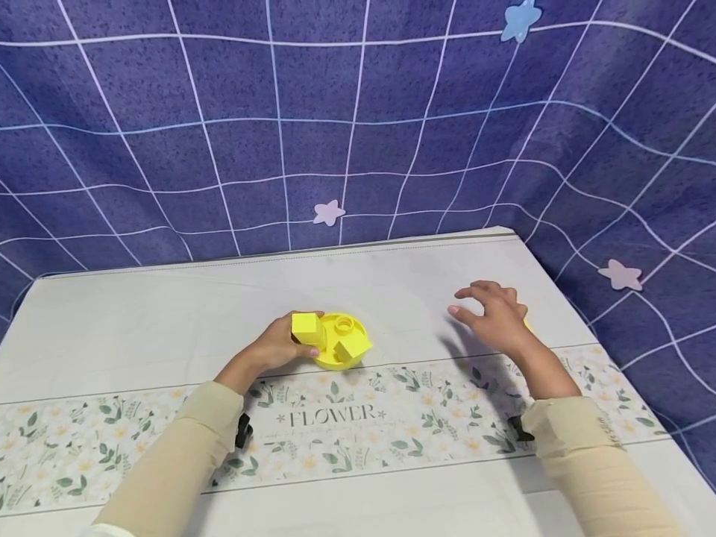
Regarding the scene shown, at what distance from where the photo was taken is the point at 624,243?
581 mm

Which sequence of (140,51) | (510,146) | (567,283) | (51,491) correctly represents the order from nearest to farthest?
(140,51) → (51,491) → (510,146) → (567,283)

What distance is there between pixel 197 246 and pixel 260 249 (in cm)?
12.1

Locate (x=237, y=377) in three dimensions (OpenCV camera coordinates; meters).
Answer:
(-0.152, 0.152, 0.435)

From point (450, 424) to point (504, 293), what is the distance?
0.728 ft

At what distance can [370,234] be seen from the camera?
74.3 cm

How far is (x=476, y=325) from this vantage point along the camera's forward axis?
0.487m

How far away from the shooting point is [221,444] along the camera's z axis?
38.3 cm

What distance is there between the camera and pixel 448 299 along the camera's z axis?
26.46 inches

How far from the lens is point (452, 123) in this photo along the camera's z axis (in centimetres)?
54.4

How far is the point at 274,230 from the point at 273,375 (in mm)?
297

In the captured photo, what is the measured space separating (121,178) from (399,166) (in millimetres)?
437

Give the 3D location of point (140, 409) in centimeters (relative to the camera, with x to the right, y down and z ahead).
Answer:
(-32.5, 23.4, 50.2)

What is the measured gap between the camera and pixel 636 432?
1.733 feet

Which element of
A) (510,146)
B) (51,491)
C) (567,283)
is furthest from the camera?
(567,283)

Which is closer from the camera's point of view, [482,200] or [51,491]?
[51,491]

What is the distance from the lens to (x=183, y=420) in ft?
1.212

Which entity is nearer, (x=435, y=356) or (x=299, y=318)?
(x=299, y=318)

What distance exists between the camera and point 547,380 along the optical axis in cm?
42.7

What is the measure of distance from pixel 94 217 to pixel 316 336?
0.425 meters

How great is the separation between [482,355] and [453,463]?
0.186 meters

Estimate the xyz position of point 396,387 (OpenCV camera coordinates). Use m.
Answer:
(0.057, 0.201, 0.549)

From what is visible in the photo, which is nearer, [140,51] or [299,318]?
[140,51]
